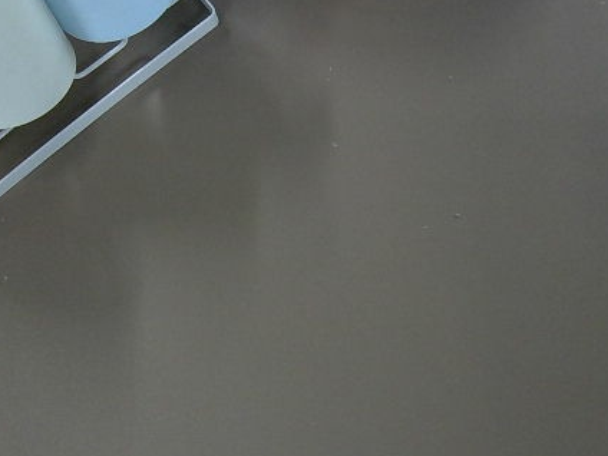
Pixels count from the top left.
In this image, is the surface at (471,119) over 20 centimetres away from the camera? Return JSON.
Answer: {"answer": true}
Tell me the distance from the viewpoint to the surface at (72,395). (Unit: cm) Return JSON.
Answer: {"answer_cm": 41.5}
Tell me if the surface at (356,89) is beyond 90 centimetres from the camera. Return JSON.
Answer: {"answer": false}
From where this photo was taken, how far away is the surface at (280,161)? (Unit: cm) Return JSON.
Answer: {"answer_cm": 43.4}
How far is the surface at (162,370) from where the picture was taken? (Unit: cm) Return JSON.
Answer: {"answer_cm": 41.4}
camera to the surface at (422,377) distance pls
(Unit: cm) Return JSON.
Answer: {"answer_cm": 40.5}
